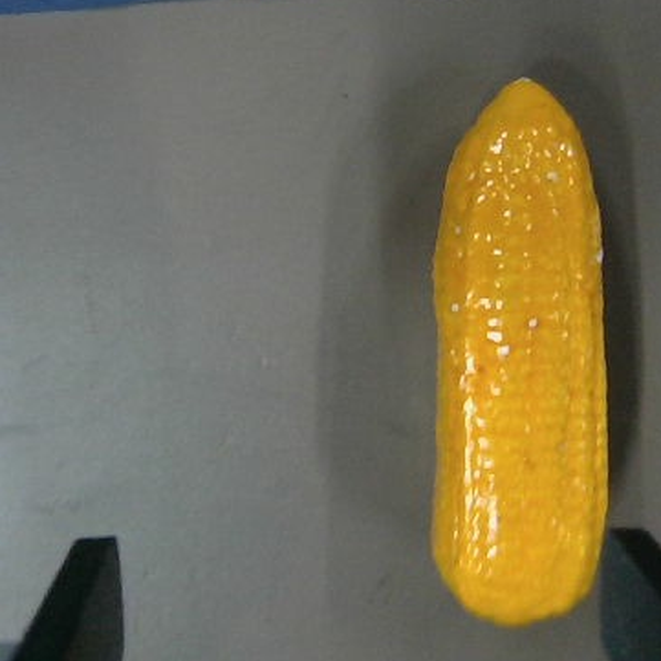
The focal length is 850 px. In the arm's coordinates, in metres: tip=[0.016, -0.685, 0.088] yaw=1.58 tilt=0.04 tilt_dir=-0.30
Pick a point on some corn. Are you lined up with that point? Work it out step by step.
Corn: at (519, 513)
Where the gripper would land: (340, 423)
Offset right in the image ≈ 0.041 m
Offset up in the image ≈ -0.009 m
Image right, in the arm's axes = (cos(yaw), sin(yaw)) = (cos(1.58), sin(1.58)) = (-0.009, 1.000)
Image up, in the arm's axes = (-sin(yaw), cos(yaw)) = (-1.000, -0.009)
Move = offset right * image right + offset up * image up = 0.041 * (-0.009, 1.000) + (-0.009) * (-1.000, -0.009) = (0.009, 0.041) m
New position = tip + move = (0.016, -0.685) + (0.009, 0.041) = (0.025, -0.644) m
Distance to move = sqrt(0.009^2 + 0.041^2) = 0.042 m
Lined up (within 0.02 m)? 0.042 >= 0.02, so no
